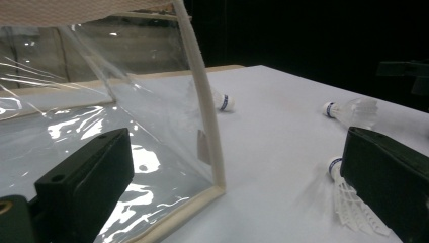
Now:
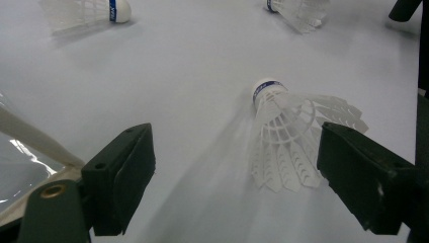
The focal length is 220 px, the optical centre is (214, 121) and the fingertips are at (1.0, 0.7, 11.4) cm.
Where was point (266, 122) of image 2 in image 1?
[340, 186]
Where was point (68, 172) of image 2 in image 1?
[216, 188]
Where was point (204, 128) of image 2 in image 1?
[295, 182]
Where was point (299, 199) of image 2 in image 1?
[375, 240]
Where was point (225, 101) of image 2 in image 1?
[306, 169]
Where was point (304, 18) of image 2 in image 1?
[357, 124]
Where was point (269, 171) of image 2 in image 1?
[347, 217]
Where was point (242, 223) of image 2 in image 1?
out of view
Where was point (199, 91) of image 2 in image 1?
[286, 160]
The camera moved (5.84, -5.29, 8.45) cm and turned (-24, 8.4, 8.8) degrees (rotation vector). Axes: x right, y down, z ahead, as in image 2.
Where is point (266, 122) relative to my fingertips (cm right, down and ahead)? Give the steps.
In image 1: (340, 186)
Lens distortion: small
With the camera's turn undone = (340, 186) rotated by (24, -8.4, -8.8) degrees = (299, 75)
Disparity in y = 75 - 122 = -47 px
Pixels from centre = 75 - 121 = -46 px
Depth = (focal length * move down - pixels from centre * move ahead) / disparity = (220 * (-5.29) - (-46) * 8.45) / (-47) = (-1163.8 - (-388.7)) / (-47) = -775.1 / (-47) = 16.5 cm
Right of the camera = (x - centre x) * depth / focal length = (266 - 214) * 16.5 / 220 = 3.9 cm
Down from the camera = (y - centre y) * depth / focal length = (122 - 121) * 16.5 / 220 = 0.1 cm
Offset = (right, down, depth) - fingertips = (3.9, 0.1, 16.5) - (1.0, 0.7, 11.4) = (2.9, -0.6, 5.1) cm
If I closed now, would that point be between the fingertips? no
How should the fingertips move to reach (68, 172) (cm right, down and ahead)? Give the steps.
In image 1: (216, 188)
Lens distortion: small
With the camera's turn undone = (216, 188) rotated by (24, -8.4, -8.8) degrees = (187, 96)
Disparity in x = 187 - 68 = 119 px
Pixels from centre = 187 - 214 = -27 px
Depth = (focal length * move right - pixels from centre * move ahead) / disparity = (220 * 5.84 - (-27) * 8.45) / 119 = (1284.8 - (-228.15)) / 119 = 1512.95 / 119 = 12.7 cm
Right of the camera = (x - centre x) * depth / focal length = (68 - 214) * 12.7 / 220 = -8.4 cm
Down from the camera = (y - centre y) * depth / focal length = (172 - 121) * 12.7 / 220 = 2.9 cm
Offset = (right, down, depth) - fingertips = (-8.4, 2.9, 12.7) - (1.0, 0.7, 11.4) = (-9.4, 2.2, 1.3) cm
If I closed now, would that point be between the fingertips? no
